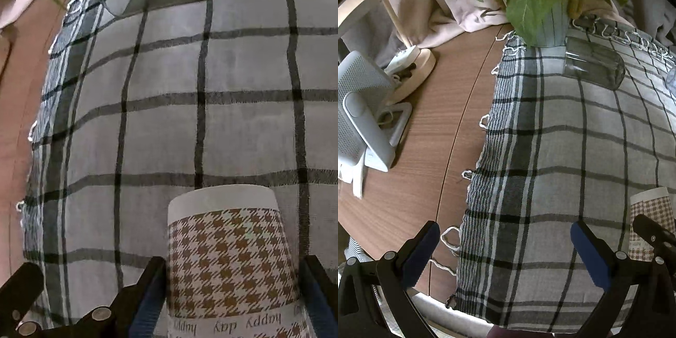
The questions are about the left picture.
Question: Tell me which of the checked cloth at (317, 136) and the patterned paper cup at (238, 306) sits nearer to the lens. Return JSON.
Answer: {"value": "patterned paper cup"}

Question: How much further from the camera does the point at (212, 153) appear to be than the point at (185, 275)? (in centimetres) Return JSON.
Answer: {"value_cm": 6.0}

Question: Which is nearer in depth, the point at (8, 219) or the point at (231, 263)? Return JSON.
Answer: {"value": "point at (231, 263)"}

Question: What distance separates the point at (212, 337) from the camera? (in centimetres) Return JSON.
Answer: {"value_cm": 7.8}

